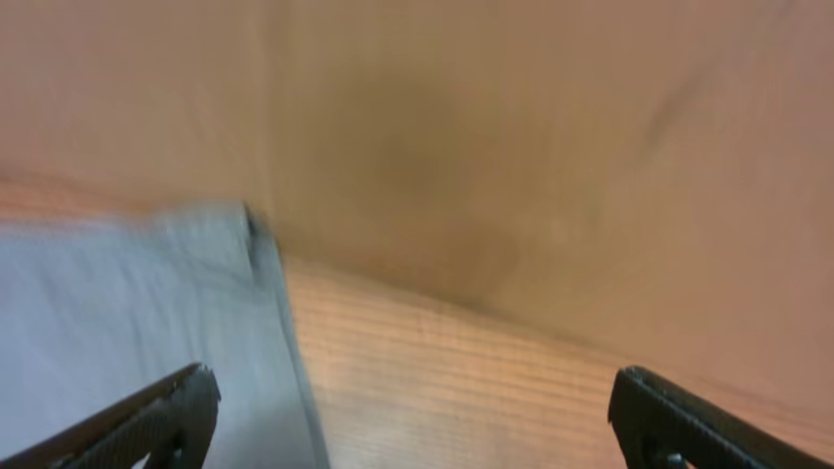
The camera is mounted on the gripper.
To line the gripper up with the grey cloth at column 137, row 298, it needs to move 161mm left.
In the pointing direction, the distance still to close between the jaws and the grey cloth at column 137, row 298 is 133mm.
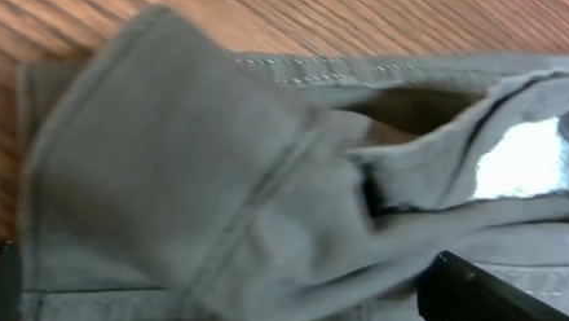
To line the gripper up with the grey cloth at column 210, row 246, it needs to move 3mm left.
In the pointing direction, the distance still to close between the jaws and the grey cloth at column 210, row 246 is 11mm.
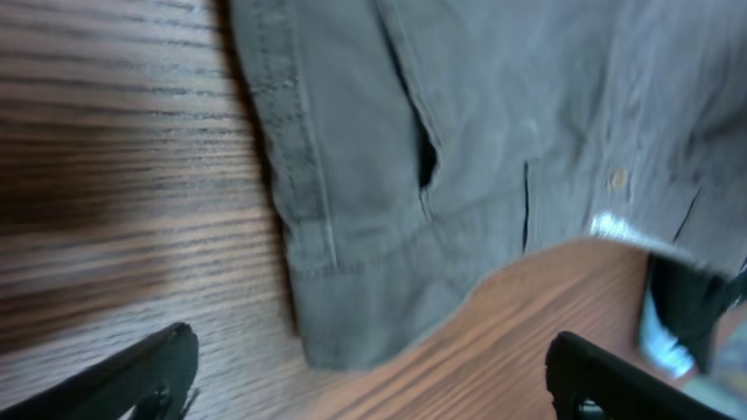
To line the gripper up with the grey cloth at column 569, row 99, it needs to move 111mm right.
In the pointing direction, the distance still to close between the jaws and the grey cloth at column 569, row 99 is 150mm.
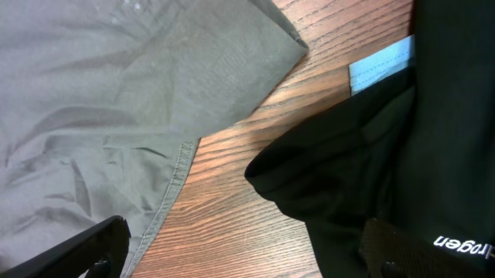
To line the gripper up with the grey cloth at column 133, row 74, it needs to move 97mm left.
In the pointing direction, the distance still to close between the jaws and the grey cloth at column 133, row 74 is 146mm.
